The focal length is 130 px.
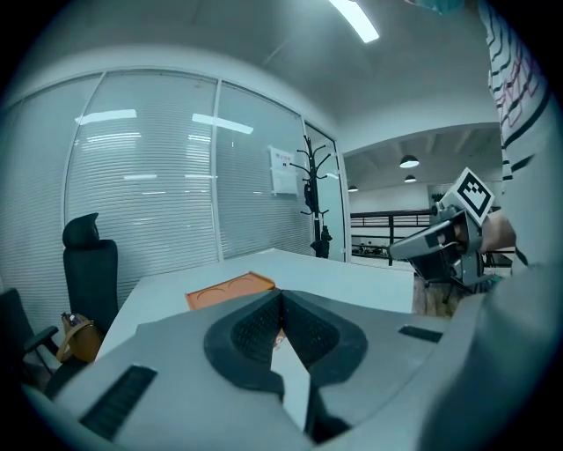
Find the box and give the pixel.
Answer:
(230,290)

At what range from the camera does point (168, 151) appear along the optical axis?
0.659m

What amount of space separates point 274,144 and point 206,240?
3.602 ft

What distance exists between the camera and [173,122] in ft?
2.130

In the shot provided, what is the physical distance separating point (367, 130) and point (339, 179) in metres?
1.049

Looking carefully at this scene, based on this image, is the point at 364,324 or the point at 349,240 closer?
the point at 364,324

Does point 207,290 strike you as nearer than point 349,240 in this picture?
Yes

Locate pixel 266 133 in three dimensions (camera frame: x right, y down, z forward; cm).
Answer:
(-13.6, -92.2, 116.8)

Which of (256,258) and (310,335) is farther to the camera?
(256,258)

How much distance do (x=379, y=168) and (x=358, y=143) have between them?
68.21 inches

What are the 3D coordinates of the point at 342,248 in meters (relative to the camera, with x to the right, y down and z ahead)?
(1.119, 0.418, 2.255)

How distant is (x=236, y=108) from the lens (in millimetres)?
952

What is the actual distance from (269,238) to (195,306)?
920 mm

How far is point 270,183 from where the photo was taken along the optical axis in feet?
3.929

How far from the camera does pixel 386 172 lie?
3029 millimetres

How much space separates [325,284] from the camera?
0.494 metres

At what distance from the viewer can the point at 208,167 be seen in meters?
0.842

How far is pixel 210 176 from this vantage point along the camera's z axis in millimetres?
857
